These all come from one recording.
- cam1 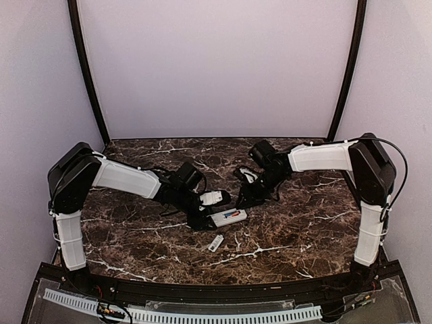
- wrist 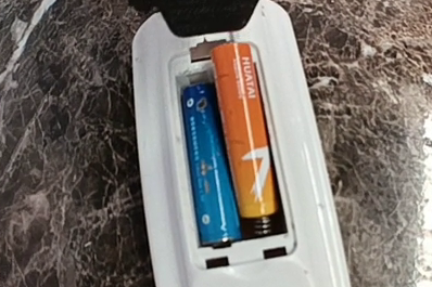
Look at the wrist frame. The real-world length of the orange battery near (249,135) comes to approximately 4.3 cm.
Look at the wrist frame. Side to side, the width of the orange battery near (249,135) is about 1.0 cm.
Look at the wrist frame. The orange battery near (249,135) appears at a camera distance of 8.6 cm.
